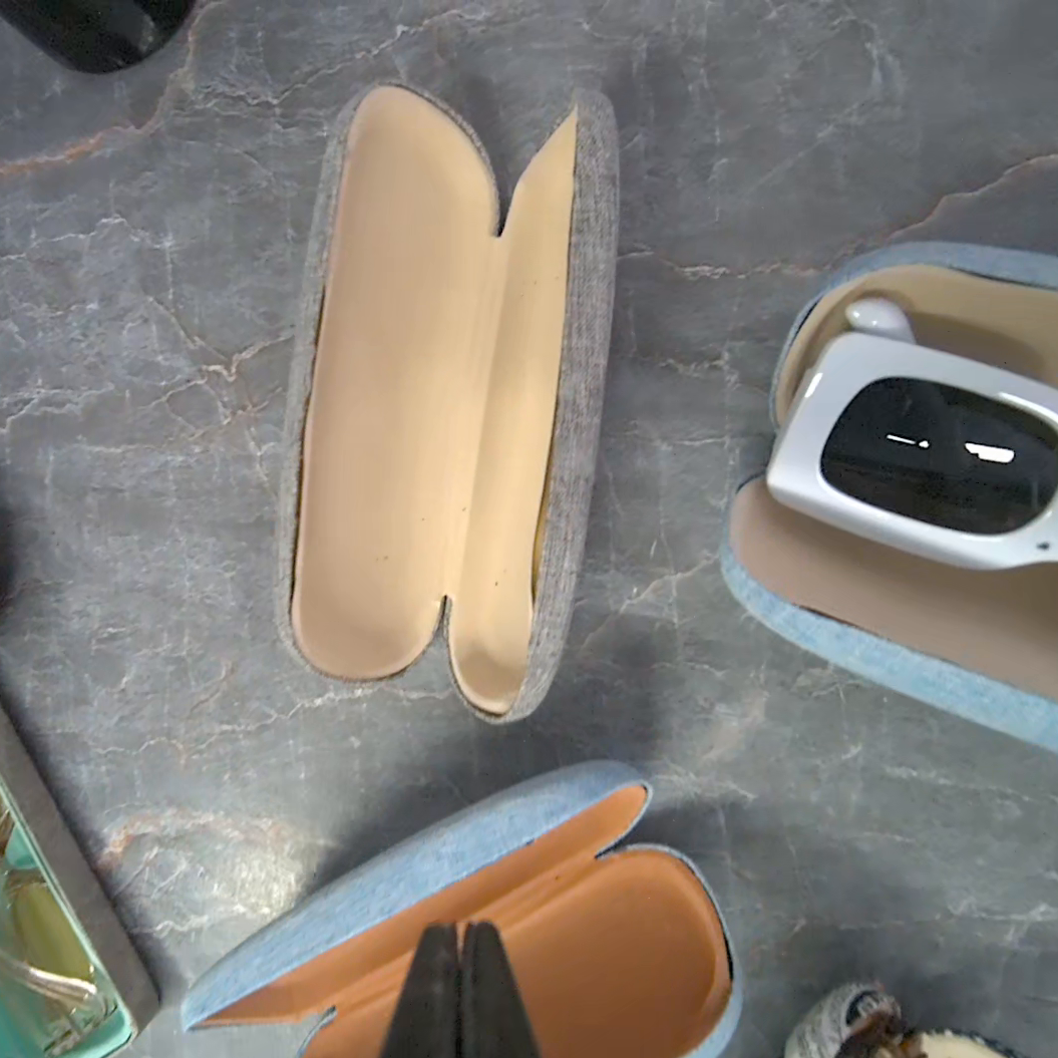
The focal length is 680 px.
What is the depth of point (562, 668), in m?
0.22
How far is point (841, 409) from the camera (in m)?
0.17
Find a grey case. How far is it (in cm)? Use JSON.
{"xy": [442, 397], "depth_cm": 21.5}
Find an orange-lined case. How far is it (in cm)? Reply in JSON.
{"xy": [578, 939], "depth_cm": 20.8}
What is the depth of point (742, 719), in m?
0.21
